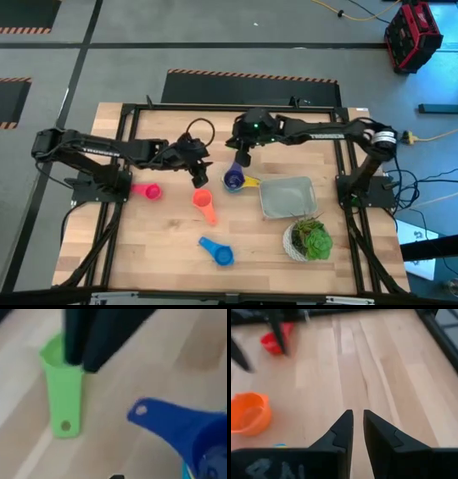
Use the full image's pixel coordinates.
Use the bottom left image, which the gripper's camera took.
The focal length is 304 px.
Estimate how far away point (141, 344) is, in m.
0.375
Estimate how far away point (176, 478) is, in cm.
28.8
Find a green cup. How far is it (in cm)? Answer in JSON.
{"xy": [62, 390], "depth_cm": 32.4}
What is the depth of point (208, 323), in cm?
38.8
